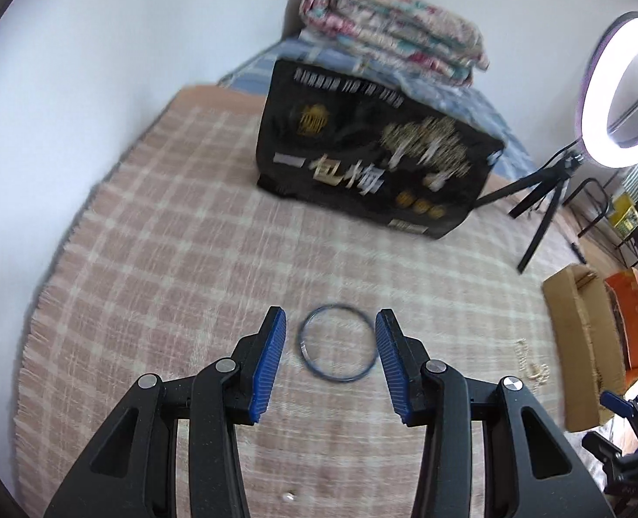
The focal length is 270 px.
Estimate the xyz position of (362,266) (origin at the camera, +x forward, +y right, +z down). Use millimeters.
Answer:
(261, 42, 7)

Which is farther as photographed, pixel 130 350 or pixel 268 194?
pixel 268 194

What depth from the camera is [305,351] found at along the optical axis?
0.672 ft

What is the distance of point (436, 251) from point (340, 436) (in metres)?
0.229

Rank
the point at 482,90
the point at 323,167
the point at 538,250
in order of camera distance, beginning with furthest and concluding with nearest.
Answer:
the point at 482,90
the point at 538,250
the point at 323,167

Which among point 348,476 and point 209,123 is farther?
point 209,123

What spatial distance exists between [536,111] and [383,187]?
1797mm

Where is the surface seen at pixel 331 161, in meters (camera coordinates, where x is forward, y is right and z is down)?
(0.246, 0.012, -0.093)

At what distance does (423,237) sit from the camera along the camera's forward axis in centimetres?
30.5

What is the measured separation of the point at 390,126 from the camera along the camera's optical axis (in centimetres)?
21.4

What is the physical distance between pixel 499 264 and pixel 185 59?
22.72 inches

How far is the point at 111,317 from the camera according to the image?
17.2 centimetres

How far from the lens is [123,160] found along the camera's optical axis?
0.254 metres

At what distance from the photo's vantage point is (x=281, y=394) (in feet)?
0.599

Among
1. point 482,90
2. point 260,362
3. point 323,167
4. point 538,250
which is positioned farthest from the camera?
point 482,90

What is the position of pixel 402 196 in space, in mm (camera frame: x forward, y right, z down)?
(263, 86, -65)

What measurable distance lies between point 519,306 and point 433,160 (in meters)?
0.234

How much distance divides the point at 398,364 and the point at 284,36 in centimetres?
108.5

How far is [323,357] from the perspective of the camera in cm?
20.6

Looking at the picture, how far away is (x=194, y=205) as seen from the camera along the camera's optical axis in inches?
9.84

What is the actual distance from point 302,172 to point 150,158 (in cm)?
19.7

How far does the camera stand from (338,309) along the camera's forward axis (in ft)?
0.759

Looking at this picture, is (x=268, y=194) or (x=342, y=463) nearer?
(x=342, y=463)
